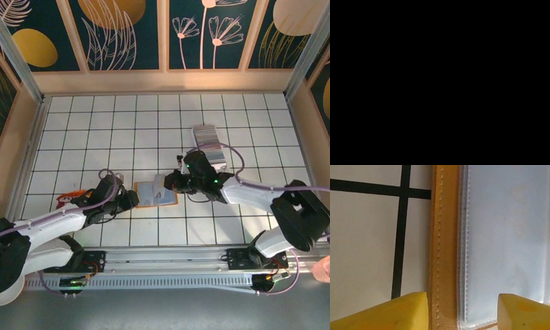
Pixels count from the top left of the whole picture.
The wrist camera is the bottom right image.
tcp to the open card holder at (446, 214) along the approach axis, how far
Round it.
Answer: 3 cm
